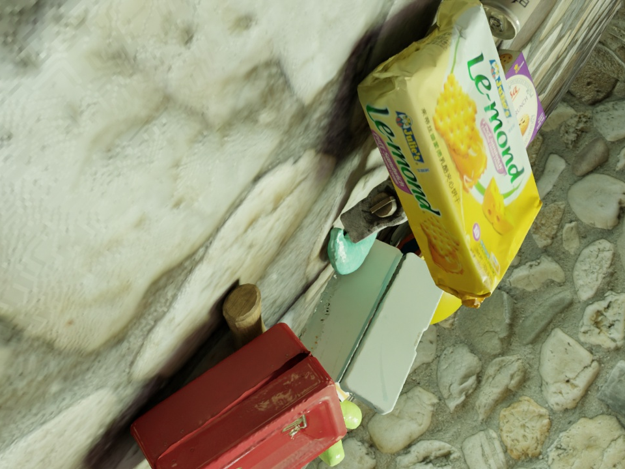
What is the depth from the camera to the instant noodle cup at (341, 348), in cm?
87.5
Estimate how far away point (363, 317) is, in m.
0.690
